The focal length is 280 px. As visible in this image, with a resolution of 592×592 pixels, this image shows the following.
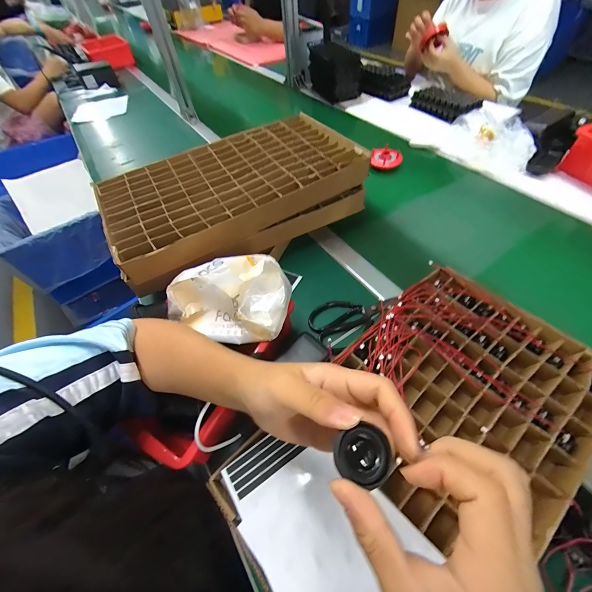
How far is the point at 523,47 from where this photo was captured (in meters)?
0.95

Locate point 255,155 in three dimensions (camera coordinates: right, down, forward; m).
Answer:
(-0.076, -0.265, 0.532)

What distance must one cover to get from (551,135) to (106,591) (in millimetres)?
1179

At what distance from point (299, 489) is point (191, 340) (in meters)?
0.19

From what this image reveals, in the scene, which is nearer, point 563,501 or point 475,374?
point 563,501

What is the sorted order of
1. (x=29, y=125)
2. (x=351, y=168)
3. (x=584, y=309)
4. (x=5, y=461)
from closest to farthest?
(x=5, y=461) → (x=351, y=168) → (x=584, y=309) → (x=29, y=125)

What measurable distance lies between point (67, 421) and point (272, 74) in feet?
5.46

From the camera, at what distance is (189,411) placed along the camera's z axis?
12.58 inches

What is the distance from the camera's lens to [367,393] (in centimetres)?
17.1

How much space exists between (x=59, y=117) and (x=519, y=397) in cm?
193.1

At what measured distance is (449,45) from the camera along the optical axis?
967 millimetres

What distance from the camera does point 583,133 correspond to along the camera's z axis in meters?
0.61

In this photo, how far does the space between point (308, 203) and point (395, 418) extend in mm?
393

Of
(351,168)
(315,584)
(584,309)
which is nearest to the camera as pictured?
(315,584)

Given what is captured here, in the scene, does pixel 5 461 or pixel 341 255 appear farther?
pixel 341 255

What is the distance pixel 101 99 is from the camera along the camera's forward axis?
48.10 inches

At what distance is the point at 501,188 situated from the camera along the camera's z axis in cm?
60.3

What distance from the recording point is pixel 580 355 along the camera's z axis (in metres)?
0.35

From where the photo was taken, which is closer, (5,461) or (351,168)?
(5,461)

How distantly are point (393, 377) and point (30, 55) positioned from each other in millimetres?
2149

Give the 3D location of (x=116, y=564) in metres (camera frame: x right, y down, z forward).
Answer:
(-0.114, 0.170, 0.179)

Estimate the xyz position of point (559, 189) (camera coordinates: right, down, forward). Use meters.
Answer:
(0.589, -0.237, 0.630)

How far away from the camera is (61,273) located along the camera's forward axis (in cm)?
105.0
